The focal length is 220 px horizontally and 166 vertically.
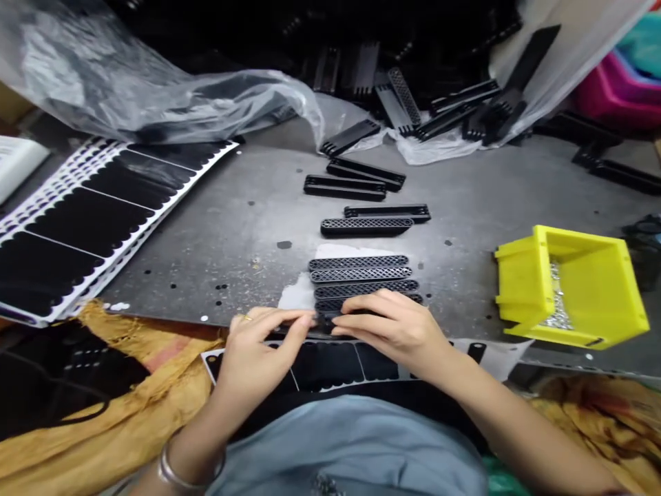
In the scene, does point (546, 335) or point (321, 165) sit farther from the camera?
point (321, 165)

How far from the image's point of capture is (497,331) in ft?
0.991

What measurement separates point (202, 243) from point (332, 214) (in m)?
0.203

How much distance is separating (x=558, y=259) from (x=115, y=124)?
2.297 feet

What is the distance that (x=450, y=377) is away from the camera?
20.2cm

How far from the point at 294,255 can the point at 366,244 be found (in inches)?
4.37

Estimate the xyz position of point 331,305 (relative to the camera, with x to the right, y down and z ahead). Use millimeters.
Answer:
(2, 91, 265)

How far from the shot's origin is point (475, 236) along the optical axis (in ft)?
1.166

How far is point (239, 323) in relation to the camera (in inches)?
10.04

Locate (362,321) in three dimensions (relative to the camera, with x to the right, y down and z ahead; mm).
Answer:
(32, 95, 216)

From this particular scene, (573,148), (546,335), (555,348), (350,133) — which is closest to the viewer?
(546,335)

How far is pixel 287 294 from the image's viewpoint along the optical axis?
0.301 meters

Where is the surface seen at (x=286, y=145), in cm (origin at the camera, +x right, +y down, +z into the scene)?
(-8.0, -24.8, 40.3)

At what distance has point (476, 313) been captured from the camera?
308mm

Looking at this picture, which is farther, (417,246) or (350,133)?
(350,133)

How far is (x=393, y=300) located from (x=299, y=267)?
149 millimetres

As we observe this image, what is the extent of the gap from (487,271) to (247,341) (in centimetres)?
35.2

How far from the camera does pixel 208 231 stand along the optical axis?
1.079 ft

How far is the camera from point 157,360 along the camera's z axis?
1.048 ft

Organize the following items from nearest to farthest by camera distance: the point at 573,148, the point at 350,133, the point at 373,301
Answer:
1. the point at 373,301
2. the point at 350,133
3. the point at 573,148

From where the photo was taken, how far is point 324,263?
0.286 meters

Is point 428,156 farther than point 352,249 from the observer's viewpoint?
Yes

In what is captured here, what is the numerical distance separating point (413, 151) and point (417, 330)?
0.403 m
